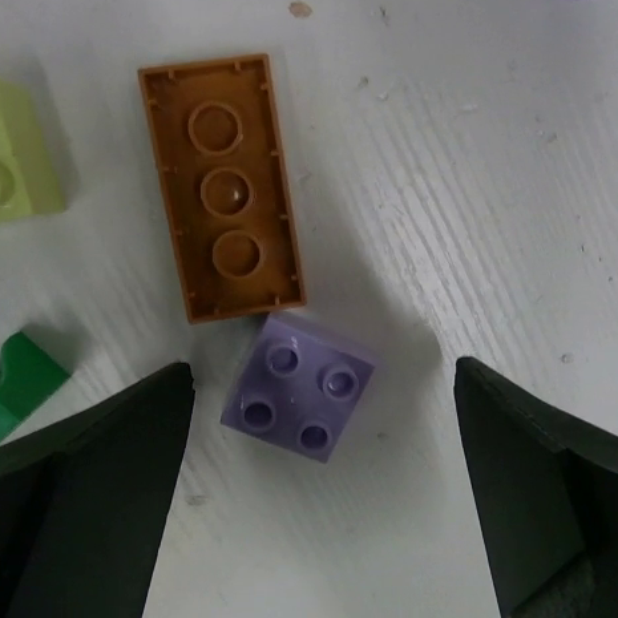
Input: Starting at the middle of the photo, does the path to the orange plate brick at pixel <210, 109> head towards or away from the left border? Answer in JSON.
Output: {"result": "towards"}
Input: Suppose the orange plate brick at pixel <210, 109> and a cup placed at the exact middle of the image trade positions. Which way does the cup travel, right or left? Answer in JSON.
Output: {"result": "left"}
